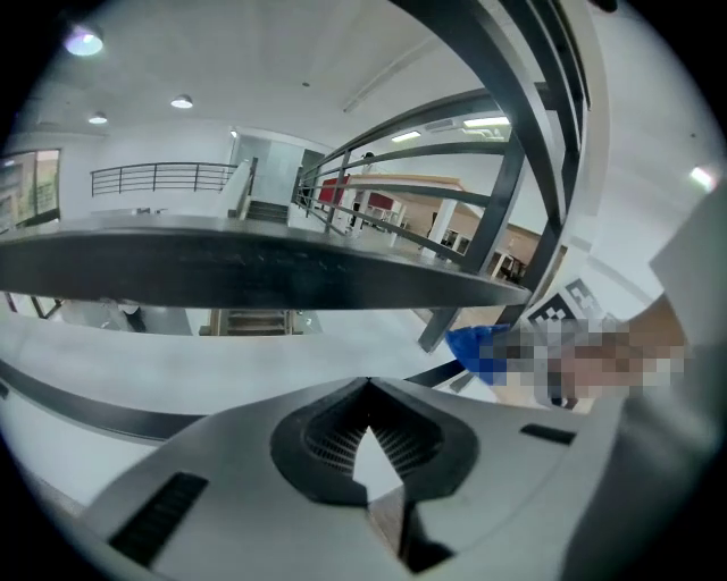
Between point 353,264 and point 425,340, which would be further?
point 425,340

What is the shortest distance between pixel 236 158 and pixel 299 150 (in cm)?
242.7

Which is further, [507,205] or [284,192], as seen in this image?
[284,192]

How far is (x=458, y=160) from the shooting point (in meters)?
3.885

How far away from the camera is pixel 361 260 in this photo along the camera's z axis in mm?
151

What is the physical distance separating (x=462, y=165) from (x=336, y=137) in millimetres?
3942

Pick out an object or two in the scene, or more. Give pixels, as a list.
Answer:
- handrail (262, 274)
- cloth (477, 345)

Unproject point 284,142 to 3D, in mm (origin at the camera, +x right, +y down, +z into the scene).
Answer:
(-3155, -5765, 4976)

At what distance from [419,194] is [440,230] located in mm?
300

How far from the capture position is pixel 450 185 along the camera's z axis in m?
0.729

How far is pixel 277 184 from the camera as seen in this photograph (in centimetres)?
562.8

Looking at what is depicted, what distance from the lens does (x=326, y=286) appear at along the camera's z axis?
15.4 centimetres

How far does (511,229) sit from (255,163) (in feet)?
22.875

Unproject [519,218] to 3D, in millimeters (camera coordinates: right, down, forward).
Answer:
(3353, -1599, 2825)

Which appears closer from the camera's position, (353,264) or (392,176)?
(353,264)

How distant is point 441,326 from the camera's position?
49.8cm

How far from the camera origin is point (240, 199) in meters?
3.442

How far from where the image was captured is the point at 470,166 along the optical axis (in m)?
3.612
